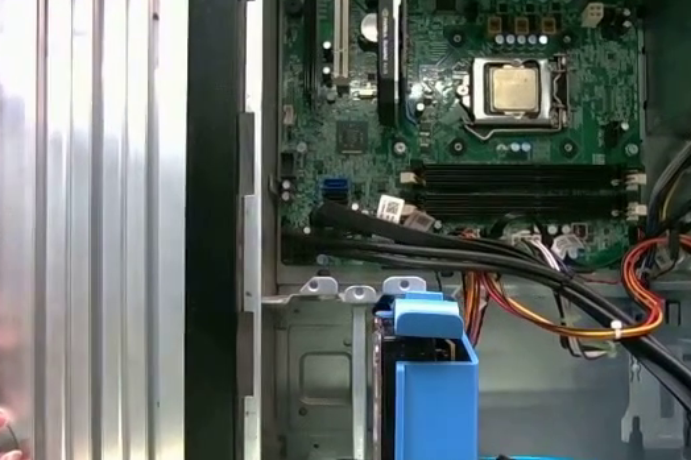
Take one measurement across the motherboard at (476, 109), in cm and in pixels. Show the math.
True span ~ 24.3 cm
Edges: (281, 109), (640, 109)
Span in the image = 640 - 281 = 359 px
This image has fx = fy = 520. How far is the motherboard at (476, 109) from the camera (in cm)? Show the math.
Depth = focal length * true span / span in the image = 520 * 24.3 / 359 = 35.2 cm
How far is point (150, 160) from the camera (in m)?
0.367
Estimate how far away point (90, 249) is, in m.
0.365
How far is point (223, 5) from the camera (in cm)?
19.4
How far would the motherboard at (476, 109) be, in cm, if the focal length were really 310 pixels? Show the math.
Depth = focal length * true span / span in the image = 310 * 24.3 / 359 = 21.0 cm
